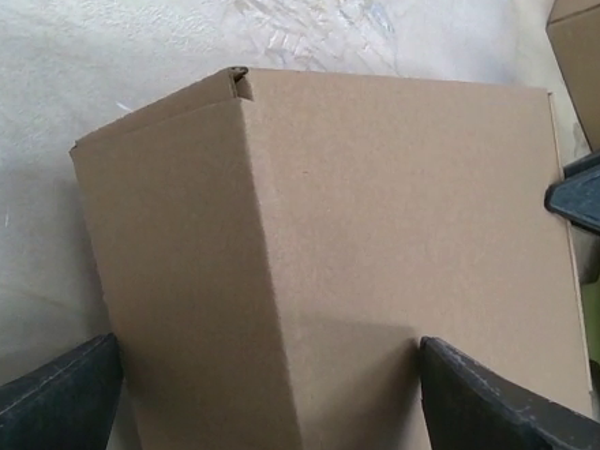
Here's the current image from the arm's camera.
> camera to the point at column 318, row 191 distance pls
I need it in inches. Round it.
5
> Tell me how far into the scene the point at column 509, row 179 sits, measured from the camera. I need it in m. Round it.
0.23
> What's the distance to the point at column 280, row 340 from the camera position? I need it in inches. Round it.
4
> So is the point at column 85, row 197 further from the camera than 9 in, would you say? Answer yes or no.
no
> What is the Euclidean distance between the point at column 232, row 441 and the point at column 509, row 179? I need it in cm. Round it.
17
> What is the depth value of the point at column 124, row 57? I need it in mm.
183
